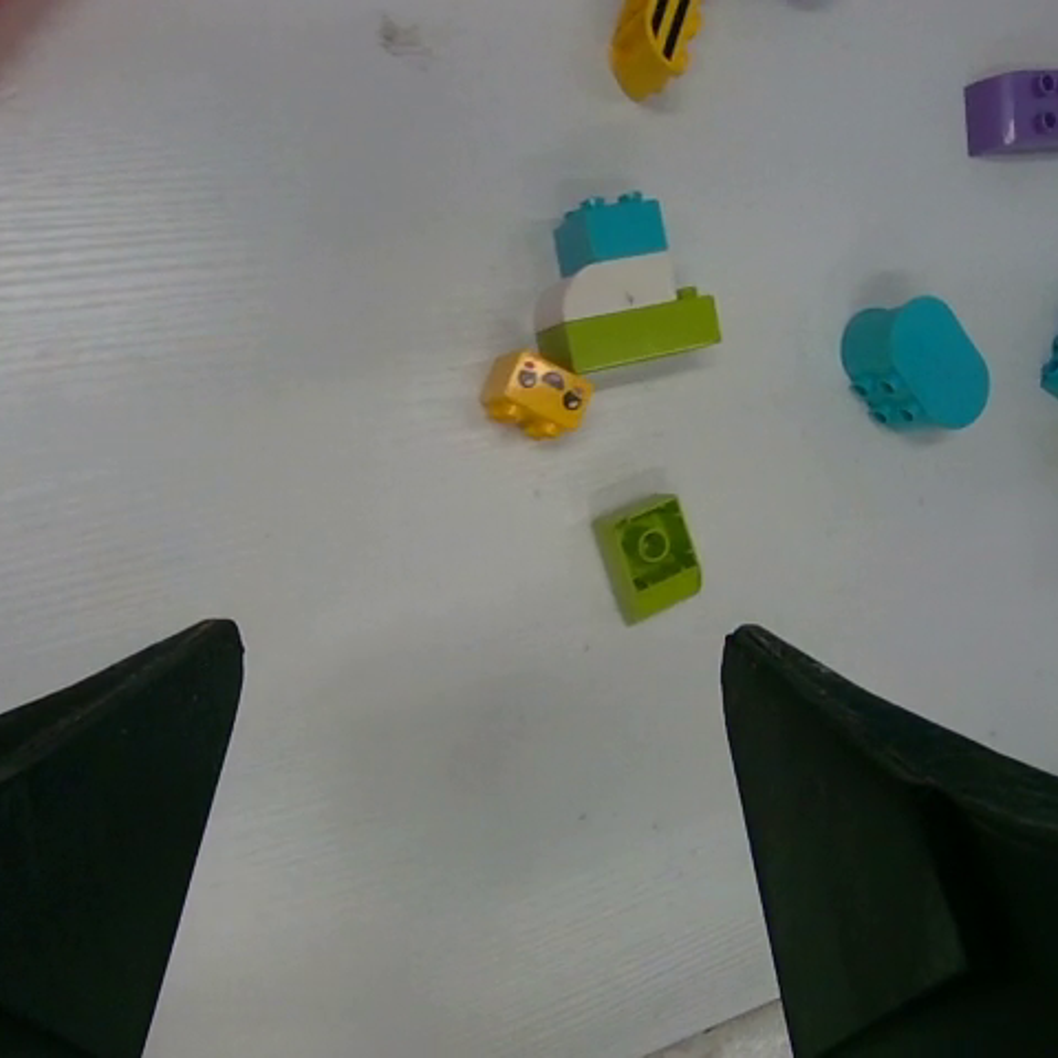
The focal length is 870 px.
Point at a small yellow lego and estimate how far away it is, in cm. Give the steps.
Location: (527, 391)
Endpoints: (491, 375), (582, 418)
Size in the image = √((582 - 491)² + (418 - 375)²) = 101 px
Real size ≈ 3.8 cm
Depth = focal length × real size / size in the image = 870 × 3.8 / 101 = 32.7 cm
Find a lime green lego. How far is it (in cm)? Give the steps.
Location: (644, 541)
Endpoints: (609, 570), (690, 543)
Size in the image = √((690 - 609)² + (570 - 543)²) = 85 px
Real size ≈ 3.5 cm
Depth = focal length × real size / size in the image = 870 × 3.5 / 85 = 35.8 cm
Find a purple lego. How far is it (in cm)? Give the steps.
Location: (1028, 111)
Endpoints: (1022, 71), (1027, 150)
Size in the image = √((1027 - 1022)² + (150 - 71)²) = 79 px
Real size ≈ 3.4 cm
Depth = focal length × real size / size in the image = 870 × 3.4 / 79 = 37.4 cm
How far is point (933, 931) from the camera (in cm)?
7.4
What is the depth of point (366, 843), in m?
0.337
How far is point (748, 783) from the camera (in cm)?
13.2
